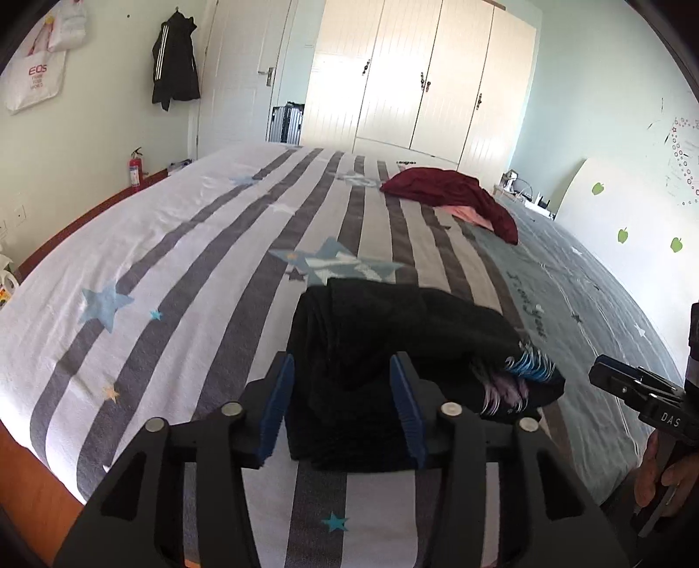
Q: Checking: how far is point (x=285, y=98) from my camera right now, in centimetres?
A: About 197.5 cm.
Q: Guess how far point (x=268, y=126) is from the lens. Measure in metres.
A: About 1.939 m.
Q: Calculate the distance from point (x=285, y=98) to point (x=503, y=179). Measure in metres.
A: About 2.021 m.
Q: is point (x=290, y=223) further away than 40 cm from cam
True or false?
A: True.
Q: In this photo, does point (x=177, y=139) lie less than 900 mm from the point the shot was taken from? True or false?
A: False.
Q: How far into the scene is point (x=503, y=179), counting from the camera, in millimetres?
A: About 1747 mm.
